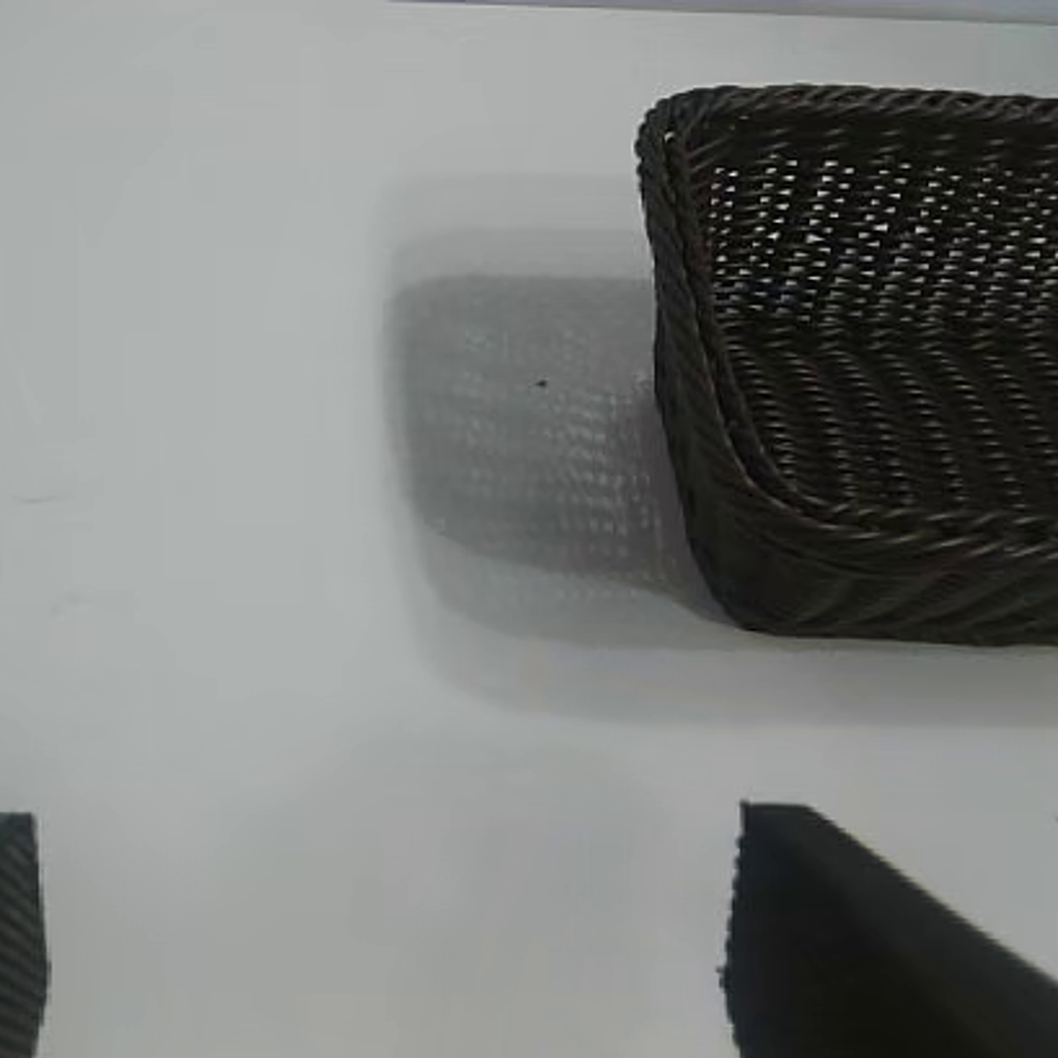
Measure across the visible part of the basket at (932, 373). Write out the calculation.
Physical size ≈ 18.6 cm
Edge pixels: (924, 91), (924, 637)
Size in the image = 637 − 91 = 546 px
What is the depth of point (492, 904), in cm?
37.6
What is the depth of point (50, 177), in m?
0.553
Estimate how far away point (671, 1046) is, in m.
0.356
